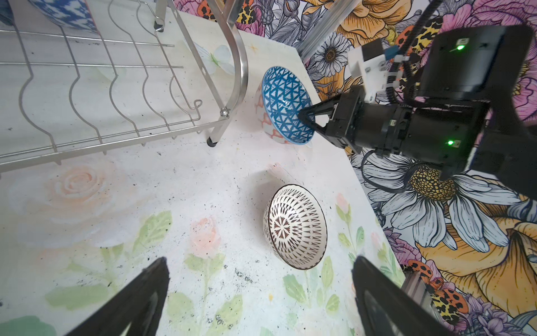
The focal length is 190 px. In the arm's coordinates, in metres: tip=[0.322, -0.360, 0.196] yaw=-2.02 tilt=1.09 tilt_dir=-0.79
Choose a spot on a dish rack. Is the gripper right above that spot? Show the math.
Dish rack: pixel (94, 92)
Spot straight below the gripper: (179, 276)
Gap right in the image ≈ -0.149 m
Gap up in the image ≈ 0.198 m
Image right, in the arm's axes = (cos(yaw), sin(yaw)) = (cos(-2.02), sin(-2.02)) = (-0.434, -0.901)
Image up, in the arm's axes = (-sin(yaw), cos(yaw)) = (0.901, -0.434)
Move = gap right × image right + gap up × image up = -0.149 × (-0.434, -0.901) + 0.198 × (0.901, -0.434) = (0.243, 0.048) m
Goal = tip + move = (0.322, -0.360) + (0.243, 0.048) = (0.565, -0.312) m
Length of the move = √(0.243² + 0.048²) = 0.248 m
Lined up (within 0.02 m)? 0.248 ≥ 0.02, so no
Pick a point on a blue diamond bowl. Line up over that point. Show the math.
Blue diamond bowl: pixel (284, 97)
Spot straight below the gripper: (179, 276)
Gap right in the image ≈ 0.098 m
Gap up in the image ≈ 0.245 m
Image right, in the arm's axes = (cos(yaw), sin(yaw)) = (cos(-2.02), sin(-2.02)) = (-0.434, -0.901)
Image up, in the arm's axes = (-sin(yaw), cos(yaw)) = (0.901, -0.434)
Move = gap right × image right + gap up × image up = 0.098 × (-0.434, -0.901) + 0.245 × (0.901, -0.434) = (0.178, -0.195) m
Goal = tip + move = (0.322, -0.360) + (0.178, -0.195) = (0.500, -0.555) m
Length of the move = √(0.178² + (-0.195)²) = 0.264 m
Lined up to begin with (within 0.02 m)? 0.264 ≥ 0.02, so no
